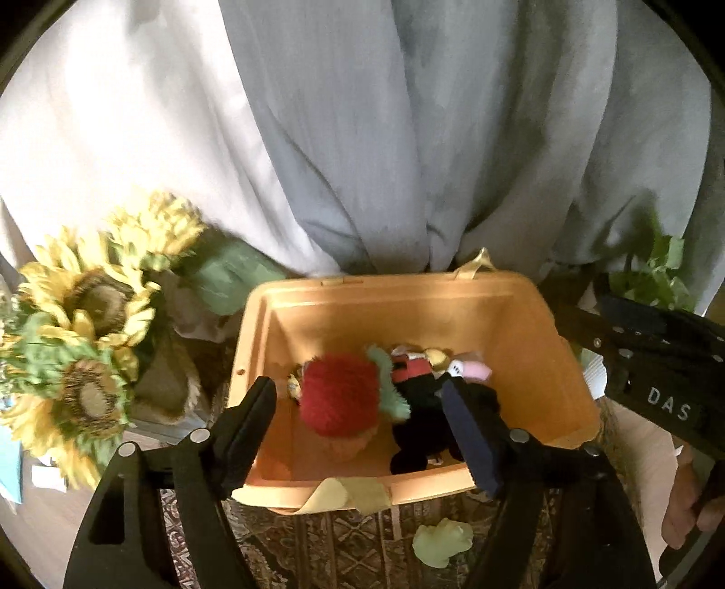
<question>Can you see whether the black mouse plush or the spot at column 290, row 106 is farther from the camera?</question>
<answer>black mouse plush</answer>
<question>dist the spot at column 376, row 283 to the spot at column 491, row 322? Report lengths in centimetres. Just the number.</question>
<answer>15.5</answer>
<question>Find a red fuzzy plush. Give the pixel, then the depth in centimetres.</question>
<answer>column 340, row 394, 21.0 centimetres</answer>
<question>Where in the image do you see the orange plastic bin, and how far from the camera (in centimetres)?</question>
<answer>column 535, row 362, 23.8 centimetres</answer>
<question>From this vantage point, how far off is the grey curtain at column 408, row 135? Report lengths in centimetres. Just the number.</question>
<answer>17.8</answer>
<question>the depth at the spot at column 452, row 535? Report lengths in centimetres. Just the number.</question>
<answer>18.5</answer>
